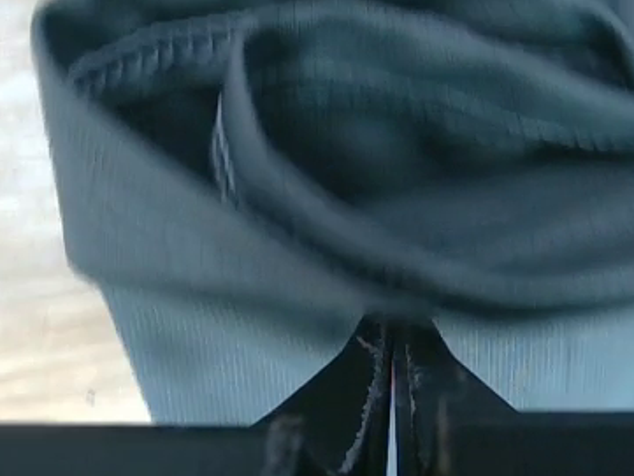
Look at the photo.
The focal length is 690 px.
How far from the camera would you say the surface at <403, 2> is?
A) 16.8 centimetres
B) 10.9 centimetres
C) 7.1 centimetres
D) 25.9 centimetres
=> B
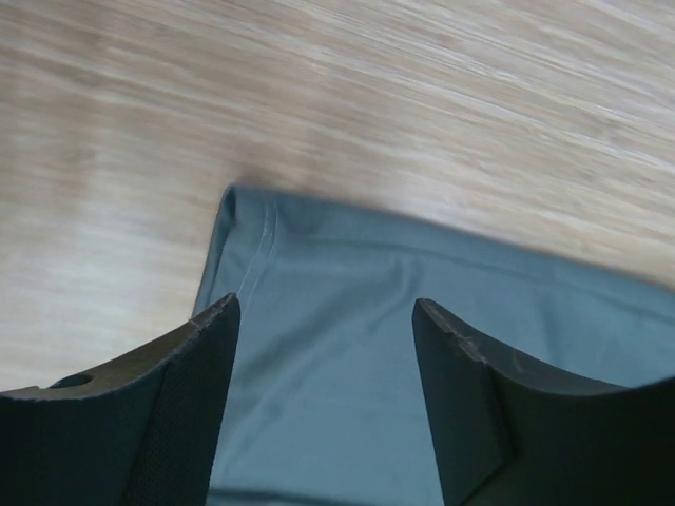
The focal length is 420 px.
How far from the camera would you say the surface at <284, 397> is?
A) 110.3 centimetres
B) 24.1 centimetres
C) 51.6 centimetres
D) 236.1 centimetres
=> B
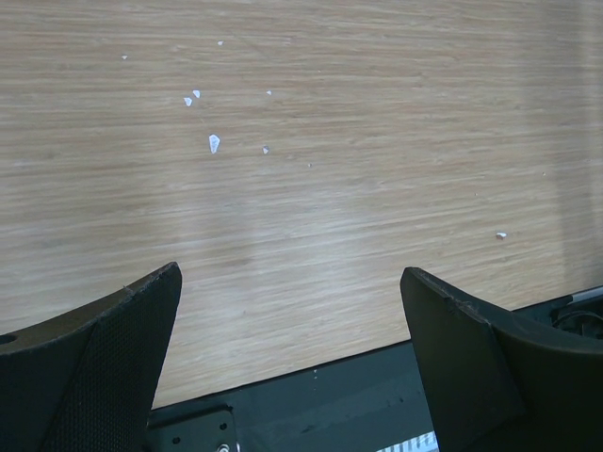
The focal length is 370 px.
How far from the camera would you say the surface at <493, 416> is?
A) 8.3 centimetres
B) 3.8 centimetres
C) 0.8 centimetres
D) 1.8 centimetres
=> A
